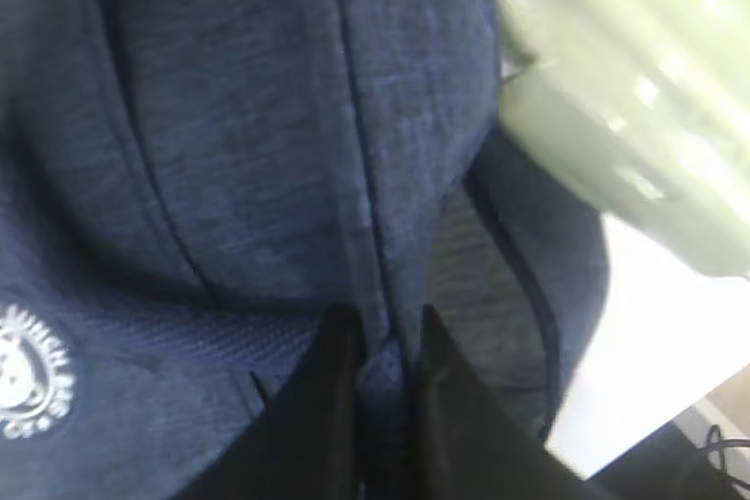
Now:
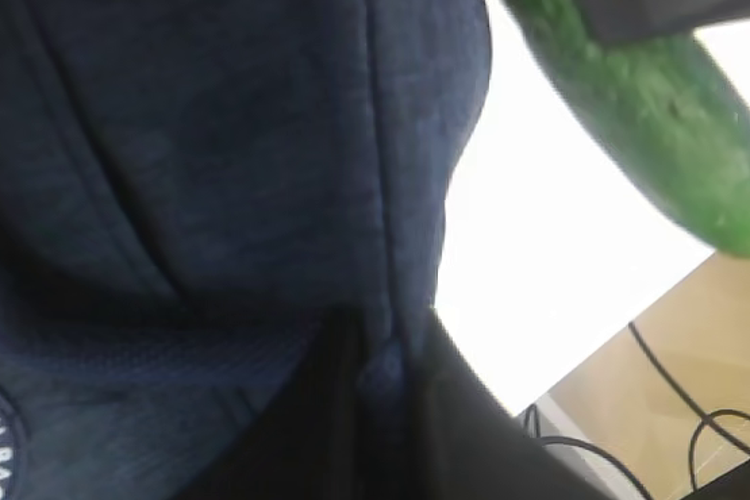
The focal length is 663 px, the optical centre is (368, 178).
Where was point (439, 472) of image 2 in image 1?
on the gripper
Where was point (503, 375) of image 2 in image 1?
[684, 351]
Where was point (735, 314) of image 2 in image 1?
out of view
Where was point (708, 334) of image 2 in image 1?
out of view
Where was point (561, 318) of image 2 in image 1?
[743, 299]
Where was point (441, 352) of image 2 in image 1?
on the gripper
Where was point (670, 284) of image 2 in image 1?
out of view
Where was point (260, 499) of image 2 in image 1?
on the gripper
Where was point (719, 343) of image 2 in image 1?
out of view
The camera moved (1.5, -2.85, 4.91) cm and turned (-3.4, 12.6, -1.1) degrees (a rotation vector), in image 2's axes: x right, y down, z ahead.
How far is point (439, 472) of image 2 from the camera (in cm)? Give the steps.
In image 1: it moves with the camera, so can't triangulate
Depth ~ 6.9 cm
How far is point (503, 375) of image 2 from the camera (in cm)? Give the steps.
In image 1: (684, 351)
Lens distortion: small
Corrected for the turn = (684, 351) rotated by (3.4, -12.6, 1.1) degrees = (514, 303)
Shift in y = 303 - 375 = -72 px
Pixels from centre = 303 - 178 = 125 px
Depth = (focal length * move down - pixels from centre * move ahead) / shift = (663 * (-2.85) - 125 * 4.91) / (-72) = (-1889.55 - 613.75) / (-72) = -2503.3 / (-72) = 34.8 cm
